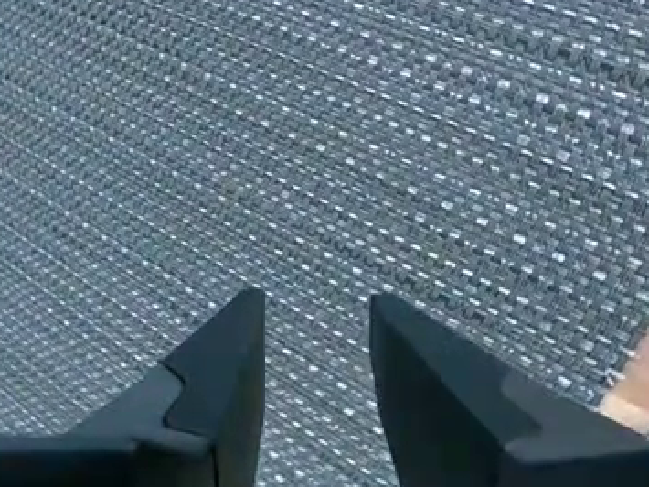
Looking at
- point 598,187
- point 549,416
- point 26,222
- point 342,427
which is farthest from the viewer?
point 26,222

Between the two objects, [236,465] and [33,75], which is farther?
[33,75]

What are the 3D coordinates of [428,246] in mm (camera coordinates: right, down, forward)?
(30, 1, 178)

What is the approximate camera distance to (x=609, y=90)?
15.7cm

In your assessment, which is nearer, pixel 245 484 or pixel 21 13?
pixel 245 484

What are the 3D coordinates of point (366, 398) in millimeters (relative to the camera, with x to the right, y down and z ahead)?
(13, 48, 191)

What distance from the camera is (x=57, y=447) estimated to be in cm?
3.4

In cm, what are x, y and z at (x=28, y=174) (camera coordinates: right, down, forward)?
(-12.2, -2.8, 23.4)

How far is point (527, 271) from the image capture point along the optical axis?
0.169m

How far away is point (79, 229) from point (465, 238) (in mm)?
146

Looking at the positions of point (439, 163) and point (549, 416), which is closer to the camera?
point (549, 416)

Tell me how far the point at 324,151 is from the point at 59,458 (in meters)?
0.159

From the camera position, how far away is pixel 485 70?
0.547 ft

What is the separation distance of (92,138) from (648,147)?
0.596ft

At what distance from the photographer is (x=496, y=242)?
0.562 feet

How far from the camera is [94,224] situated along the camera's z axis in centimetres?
22.3

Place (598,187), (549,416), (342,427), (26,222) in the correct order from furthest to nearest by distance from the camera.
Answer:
(26,222)
(342,427)
(598,187)
(549,416)

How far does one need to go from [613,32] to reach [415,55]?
0.163ft

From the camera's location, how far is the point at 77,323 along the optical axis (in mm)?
232

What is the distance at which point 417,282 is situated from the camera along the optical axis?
7.11 inches

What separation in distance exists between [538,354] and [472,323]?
1.9 centimetres

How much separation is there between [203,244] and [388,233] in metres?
0.066

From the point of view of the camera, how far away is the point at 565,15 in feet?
0.519
